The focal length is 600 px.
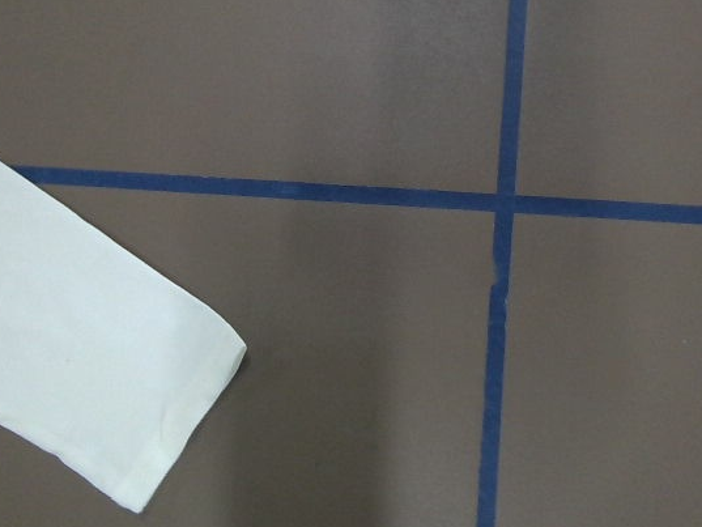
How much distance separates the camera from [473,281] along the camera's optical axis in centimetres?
33.1

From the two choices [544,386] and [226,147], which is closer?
[544,386]

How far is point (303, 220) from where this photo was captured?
344mm

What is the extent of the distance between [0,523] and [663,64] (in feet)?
1.49

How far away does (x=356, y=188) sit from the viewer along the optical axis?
1.120ft

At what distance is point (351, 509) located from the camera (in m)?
0.33

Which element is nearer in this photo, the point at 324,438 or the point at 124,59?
the point at 324,438

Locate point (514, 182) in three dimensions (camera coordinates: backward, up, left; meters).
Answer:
(-0.331, 0.045, -0.091)

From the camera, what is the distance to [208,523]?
34.1 centimetres

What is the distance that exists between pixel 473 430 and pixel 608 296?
104 mm

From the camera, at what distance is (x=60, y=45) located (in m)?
0.37

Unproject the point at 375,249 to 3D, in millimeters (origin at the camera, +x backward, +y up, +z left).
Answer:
(-338, 8, -14)

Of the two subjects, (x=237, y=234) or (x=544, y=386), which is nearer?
(x=544, y=386)

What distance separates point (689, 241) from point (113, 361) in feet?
1.08

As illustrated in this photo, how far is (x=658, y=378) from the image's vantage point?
318 mm

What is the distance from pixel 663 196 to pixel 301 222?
200 millimetres

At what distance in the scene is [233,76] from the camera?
0.35 metres

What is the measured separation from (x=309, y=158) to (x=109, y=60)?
0.438 ft

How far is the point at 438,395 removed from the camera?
33.0cm

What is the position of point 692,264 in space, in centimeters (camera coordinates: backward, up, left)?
(-31.8, -0.1, -18.4)

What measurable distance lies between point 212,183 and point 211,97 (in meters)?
0.05
